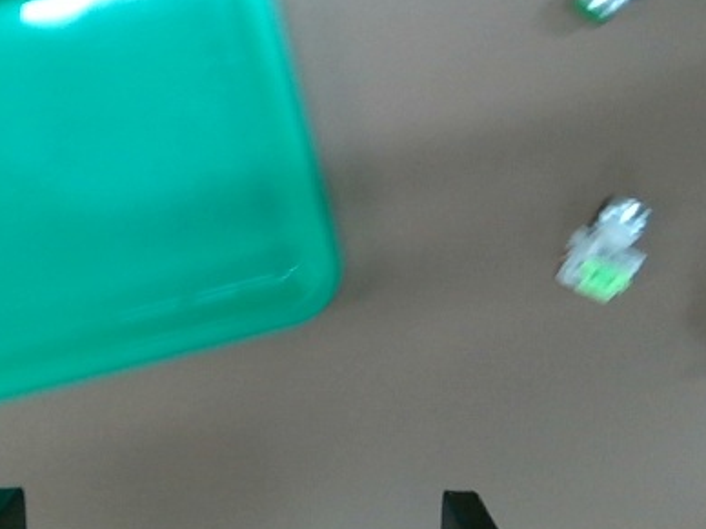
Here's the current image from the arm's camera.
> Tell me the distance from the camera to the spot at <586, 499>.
Maybe 57.5 cm.
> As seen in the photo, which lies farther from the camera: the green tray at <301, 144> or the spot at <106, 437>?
Farther: the spot at <106, 437>
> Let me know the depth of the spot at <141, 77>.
The depth is 42.3 cm.
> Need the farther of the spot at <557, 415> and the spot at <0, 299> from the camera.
The spot at <557, 415> is further away.
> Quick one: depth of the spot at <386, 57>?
Close to 44.2 cm.
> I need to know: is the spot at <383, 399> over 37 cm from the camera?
Yes.
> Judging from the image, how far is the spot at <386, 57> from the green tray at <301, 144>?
Estimated: 7.9 cm.
